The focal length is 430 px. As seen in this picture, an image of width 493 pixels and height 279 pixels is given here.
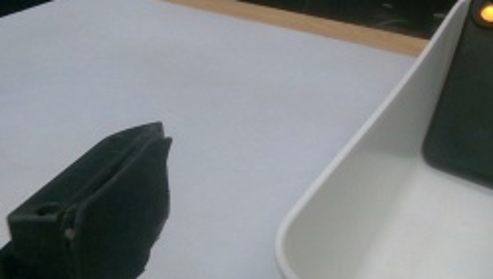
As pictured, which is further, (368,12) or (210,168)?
(368,12)

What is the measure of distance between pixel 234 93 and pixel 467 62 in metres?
0.200

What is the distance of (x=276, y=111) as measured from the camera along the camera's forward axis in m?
0.363

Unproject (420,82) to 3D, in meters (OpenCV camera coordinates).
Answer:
(0.096, -0.031, 0.225)

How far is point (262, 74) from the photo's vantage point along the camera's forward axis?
1.374 feet

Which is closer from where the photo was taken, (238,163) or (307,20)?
(238,163)

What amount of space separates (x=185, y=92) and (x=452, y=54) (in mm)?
232

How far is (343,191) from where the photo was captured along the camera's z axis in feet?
0.558

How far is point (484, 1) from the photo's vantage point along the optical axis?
275mm

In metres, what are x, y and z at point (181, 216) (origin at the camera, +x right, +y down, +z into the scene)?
(-0.039, 0.048, 0.277)

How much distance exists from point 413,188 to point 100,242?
0.236 m

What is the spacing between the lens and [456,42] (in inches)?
11.06

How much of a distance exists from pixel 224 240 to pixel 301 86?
0.610 feet

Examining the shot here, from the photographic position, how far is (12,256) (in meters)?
0.070

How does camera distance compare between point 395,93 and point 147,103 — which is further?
point 147,103

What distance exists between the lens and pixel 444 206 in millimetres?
257

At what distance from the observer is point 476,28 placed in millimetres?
274

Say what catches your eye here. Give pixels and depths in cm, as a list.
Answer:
- long white bin [331, 226]: 17.1 cm
